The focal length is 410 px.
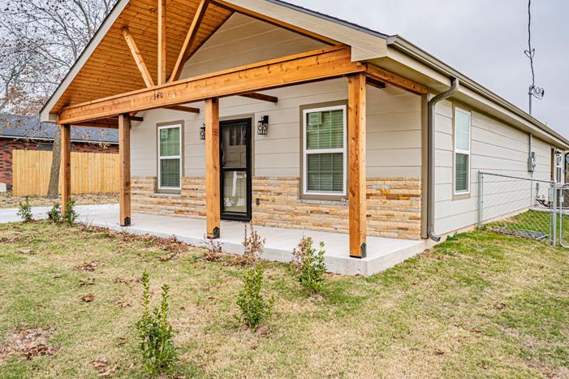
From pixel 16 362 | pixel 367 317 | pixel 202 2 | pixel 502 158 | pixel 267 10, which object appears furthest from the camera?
pixel 502 158

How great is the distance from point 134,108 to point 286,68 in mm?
3637

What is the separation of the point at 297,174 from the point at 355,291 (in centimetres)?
325

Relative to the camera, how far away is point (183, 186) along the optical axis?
30.1 feet

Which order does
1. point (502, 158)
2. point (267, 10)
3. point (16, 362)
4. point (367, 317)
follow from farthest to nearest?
point (502, 158)
point (267, 10)
point (367, 317)
point (16, 362)

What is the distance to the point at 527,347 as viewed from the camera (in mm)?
3115

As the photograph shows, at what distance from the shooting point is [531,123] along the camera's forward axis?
9.56 meters

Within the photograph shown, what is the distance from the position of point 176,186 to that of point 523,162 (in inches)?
360

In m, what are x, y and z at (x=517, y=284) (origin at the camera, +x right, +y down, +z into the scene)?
(2.70, 1.10, 4.60)

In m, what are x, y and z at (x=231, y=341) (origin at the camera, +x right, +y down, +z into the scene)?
(-0.42, 1.22, 3.28)

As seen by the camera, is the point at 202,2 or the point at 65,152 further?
the point at 65,152

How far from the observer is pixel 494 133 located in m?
8.54

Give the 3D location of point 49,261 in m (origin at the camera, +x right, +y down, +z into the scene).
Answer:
(-3.28, 1.01, 5.82)

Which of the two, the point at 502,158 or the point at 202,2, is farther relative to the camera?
the point at 502,158

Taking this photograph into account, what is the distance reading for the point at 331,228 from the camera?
6.73 meters

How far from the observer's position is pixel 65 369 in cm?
290

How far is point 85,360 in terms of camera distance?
9.90ft

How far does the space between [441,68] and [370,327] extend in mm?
3515

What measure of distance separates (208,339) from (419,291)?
230 centimetres

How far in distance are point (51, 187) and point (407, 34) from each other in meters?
25.2

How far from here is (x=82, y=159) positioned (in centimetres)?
1929

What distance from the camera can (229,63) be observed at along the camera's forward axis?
8205 millimetres

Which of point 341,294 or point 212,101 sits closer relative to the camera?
point 341,294
